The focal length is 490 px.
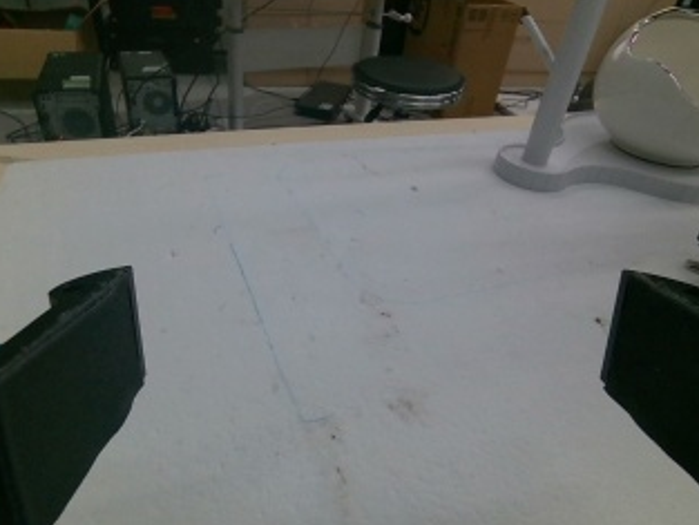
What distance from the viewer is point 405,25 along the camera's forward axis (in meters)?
2.261

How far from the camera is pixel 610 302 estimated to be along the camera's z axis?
29.0 cm

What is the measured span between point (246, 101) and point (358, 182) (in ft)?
6.765

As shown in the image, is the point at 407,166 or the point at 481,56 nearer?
the point at 407,166

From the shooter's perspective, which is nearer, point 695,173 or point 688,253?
point 688,253

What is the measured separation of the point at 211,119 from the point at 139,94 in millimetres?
423

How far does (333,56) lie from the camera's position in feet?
7.534

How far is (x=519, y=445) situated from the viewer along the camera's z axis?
198 mm

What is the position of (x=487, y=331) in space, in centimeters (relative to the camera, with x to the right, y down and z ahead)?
(7.1, 3.6, 25.3)

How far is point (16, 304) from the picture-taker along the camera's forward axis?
226 mm

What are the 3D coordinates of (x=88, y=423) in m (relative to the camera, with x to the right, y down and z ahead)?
(-0.038, 0.023, 0.068)

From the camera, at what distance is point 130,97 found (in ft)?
5.677

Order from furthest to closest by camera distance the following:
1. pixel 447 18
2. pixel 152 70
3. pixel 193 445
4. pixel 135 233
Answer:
pixel 447 18, pixel 152 70, pixel 135 233, pixel 193 445

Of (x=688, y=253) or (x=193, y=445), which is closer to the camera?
(x=193, y=445)

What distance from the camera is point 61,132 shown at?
4.643ft

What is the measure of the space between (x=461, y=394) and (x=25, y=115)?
2.702 metres

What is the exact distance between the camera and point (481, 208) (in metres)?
0.368

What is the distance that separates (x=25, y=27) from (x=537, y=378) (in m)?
2.938

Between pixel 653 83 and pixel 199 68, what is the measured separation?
7.595 ft

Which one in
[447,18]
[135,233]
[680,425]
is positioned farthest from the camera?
[447,18]

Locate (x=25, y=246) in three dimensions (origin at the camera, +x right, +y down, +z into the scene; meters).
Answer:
(-0.183, -0.009, 0.263)

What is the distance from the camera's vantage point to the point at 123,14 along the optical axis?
7.044 feet

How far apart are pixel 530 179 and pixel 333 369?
0.261 m
